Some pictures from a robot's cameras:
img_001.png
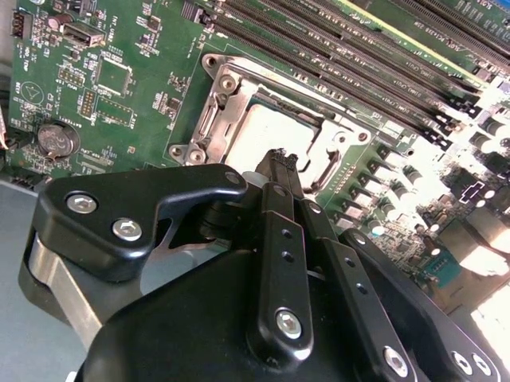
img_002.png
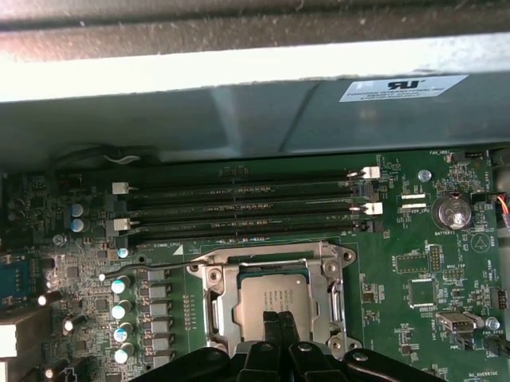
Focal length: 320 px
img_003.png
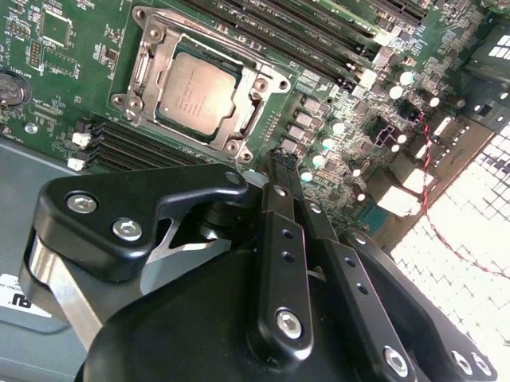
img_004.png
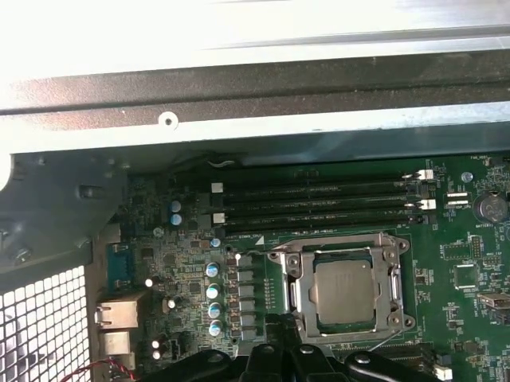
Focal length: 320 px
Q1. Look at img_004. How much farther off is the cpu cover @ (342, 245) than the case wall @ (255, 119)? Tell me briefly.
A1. 15 centimetres behind.

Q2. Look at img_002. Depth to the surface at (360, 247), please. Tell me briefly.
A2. 19 centimetres or so.

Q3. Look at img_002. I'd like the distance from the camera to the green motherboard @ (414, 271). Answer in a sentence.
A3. The depth is 19 centimetres.

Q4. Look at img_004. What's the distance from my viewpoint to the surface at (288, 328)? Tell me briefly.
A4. Roughly 13 centimetres from the viewpoint.

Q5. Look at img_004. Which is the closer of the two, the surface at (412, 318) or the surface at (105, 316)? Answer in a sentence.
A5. The surface at (105, 316) is the nearer one.

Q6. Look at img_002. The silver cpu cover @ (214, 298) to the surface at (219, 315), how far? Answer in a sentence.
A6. I get 1 centimetre.

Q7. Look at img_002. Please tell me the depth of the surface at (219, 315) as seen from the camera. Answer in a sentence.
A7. I'd say 18 centimetres.

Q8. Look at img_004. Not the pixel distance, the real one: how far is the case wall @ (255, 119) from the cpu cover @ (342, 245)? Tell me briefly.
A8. 17 centimetres or so.

